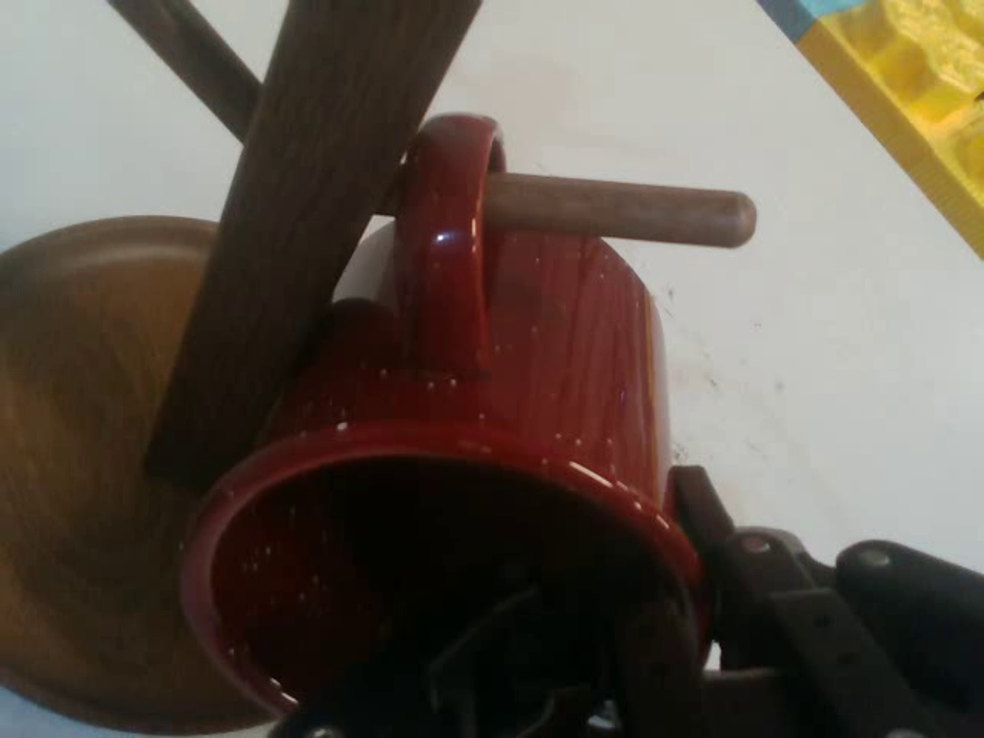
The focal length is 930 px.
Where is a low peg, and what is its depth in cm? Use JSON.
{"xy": [617, 209], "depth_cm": 16.1}
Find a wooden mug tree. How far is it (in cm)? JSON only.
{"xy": [308, 216], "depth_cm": 15.8}
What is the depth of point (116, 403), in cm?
25.3
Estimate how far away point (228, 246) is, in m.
0.169
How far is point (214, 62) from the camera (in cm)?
14.6
